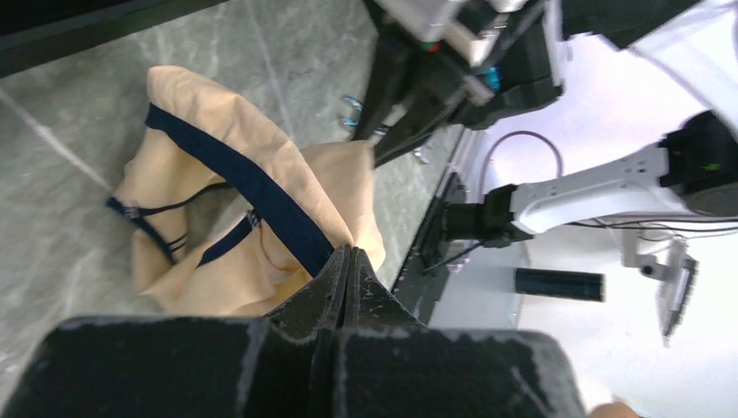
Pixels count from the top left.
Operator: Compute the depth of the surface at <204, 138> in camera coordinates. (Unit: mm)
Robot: Approximately 192 mm
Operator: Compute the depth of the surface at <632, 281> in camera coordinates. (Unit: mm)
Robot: Approximately 1318 mm
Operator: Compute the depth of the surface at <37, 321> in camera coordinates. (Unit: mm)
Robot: Approximately 225 mm
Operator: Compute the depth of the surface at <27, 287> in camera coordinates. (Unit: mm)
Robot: Approximately 221 mm
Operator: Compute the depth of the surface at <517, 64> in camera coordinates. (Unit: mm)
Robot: Approximately 459 mm
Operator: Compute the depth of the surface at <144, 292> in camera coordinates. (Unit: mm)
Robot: Approximately 259 mm
